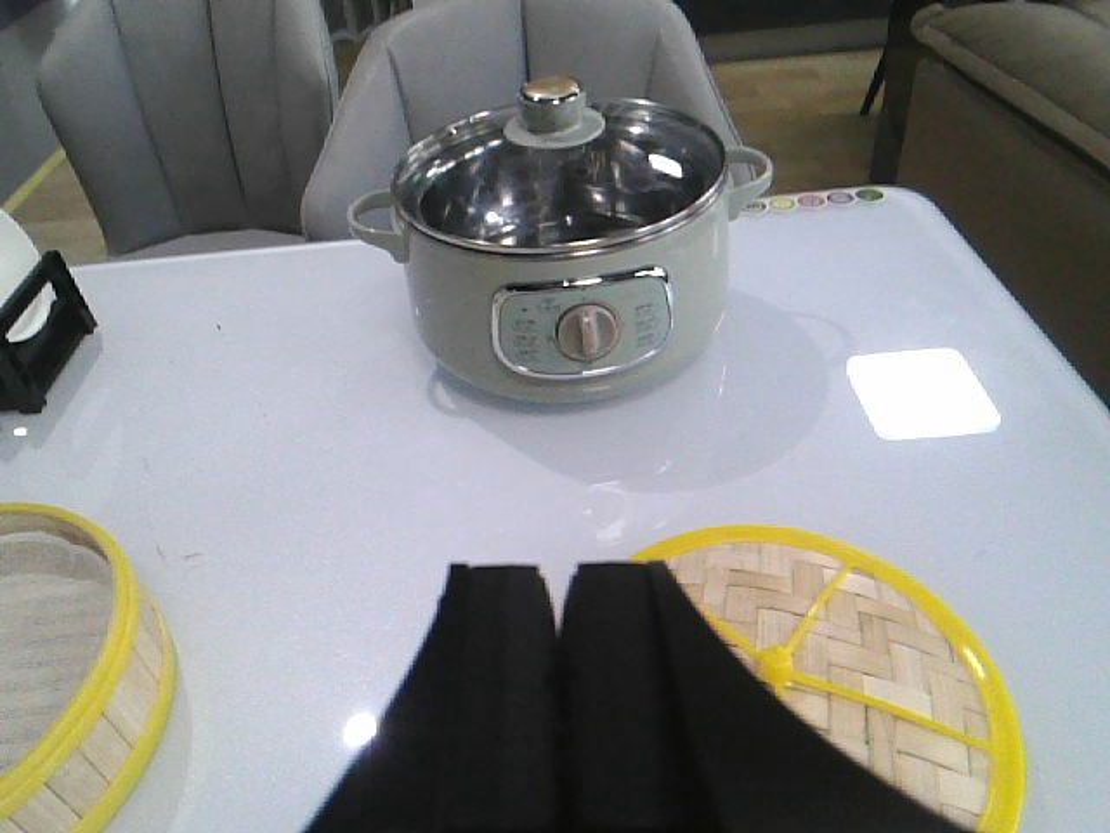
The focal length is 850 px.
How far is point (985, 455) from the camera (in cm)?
55.9
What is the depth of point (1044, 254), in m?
1.274
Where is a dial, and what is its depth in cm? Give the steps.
Location: (587, 330)
Opposite edges: (557, 332), (618, 332)
Size in pixels = 618 - 557 = 61 px
Real size ~ 3.9 cm
Depth = focal length * real size / size in pixels = 850 * 3.9 / 61 = 54.3 cm
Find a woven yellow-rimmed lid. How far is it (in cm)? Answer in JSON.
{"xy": [873, 660], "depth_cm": 41.5}
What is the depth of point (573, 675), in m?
0.095
